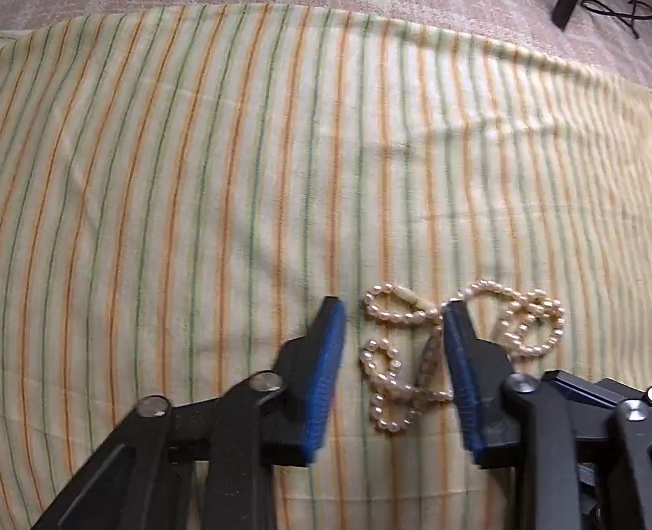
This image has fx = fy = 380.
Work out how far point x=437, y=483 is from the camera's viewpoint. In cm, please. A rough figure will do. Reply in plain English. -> 12 centimeters from the camera.
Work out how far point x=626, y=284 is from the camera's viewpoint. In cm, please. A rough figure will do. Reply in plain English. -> 15 centimeters from the camera.
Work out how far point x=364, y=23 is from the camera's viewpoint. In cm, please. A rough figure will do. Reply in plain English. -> 15 centimeters from the camera.
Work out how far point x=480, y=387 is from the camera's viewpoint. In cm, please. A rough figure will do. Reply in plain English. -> 8 centimeters from the camera.
